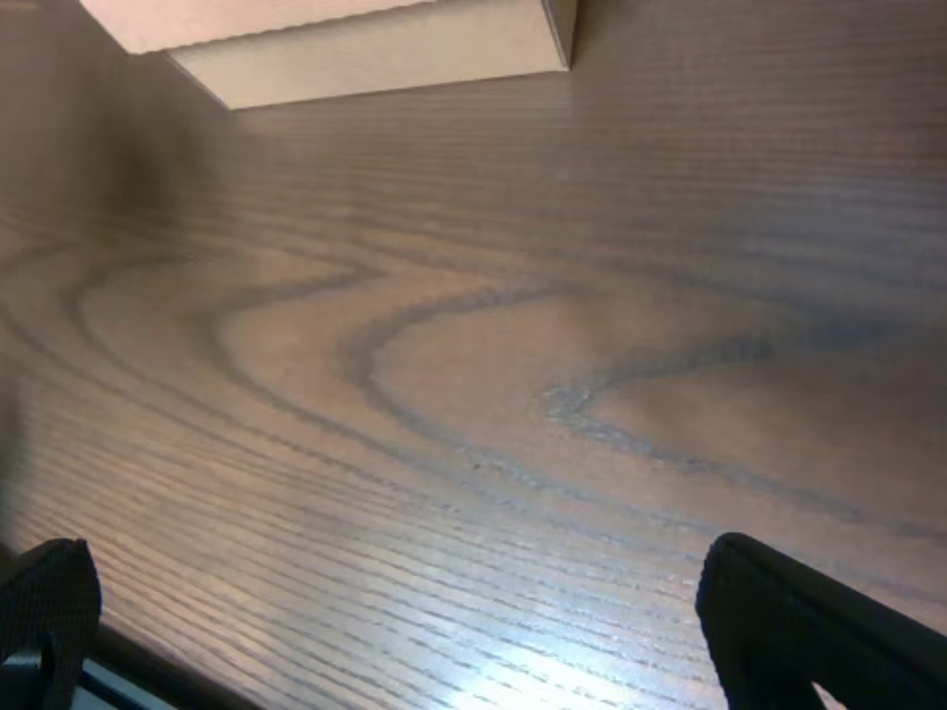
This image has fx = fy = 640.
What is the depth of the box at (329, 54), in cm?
30.0
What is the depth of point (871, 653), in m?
0.062
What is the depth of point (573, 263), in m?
0.259
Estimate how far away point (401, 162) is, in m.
0.306
